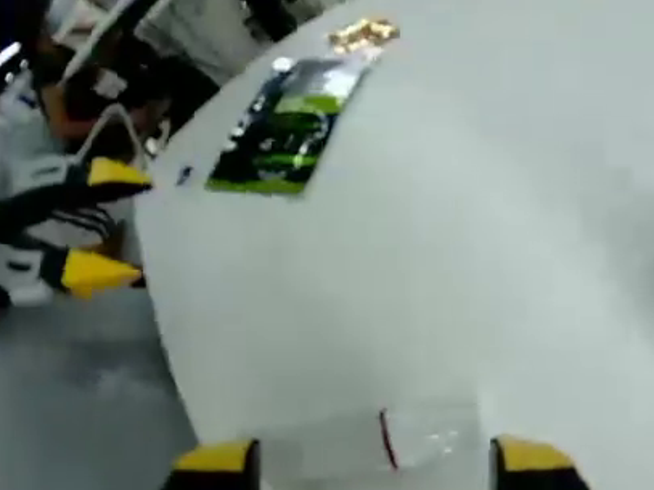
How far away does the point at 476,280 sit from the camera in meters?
0.157

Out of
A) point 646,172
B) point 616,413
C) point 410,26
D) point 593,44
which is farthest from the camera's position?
point 410,26

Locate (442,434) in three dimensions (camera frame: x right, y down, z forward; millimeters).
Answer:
(53, 88, 133)

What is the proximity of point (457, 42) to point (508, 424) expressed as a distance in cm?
28.2

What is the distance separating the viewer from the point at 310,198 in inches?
8.89

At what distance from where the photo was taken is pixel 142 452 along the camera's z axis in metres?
0.192

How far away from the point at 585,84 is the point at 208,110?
369mm

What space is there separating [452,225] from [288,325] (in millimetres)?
110

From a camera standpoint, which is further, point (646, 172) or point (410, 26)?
point (410, 26)

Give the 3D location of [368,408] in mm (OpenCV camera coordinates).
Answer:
(20, 83, 156)

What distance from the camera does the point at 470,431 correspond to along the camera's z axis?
5.09 inches

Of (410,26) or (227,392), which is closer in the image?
(227,392)

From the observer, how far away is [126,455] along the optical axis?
18.2 cm

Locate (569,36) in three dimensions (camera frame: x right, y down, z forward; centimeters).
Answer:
(19.2, -19.2, 19.0)

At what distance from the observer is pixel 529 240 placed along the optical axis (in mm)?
151

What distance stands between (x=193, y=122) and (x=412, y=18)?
26.2 cm

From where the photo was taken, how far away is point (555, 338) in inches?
5.01

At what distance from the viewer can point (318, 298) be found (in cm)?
19.4

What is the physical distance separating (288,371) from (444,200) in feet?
0.438

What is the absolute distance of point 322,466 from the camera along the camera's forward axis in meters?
0.154

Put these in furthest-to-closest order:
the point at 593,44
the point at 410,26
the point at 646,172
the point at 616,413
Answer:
the point at 410,26 → the point at 593,44 → the point at 646,172 → the point at 616,413

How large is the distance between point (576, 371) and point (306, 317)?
0.149 m

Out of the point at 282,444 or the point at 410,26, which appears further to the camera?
the point at 410,26
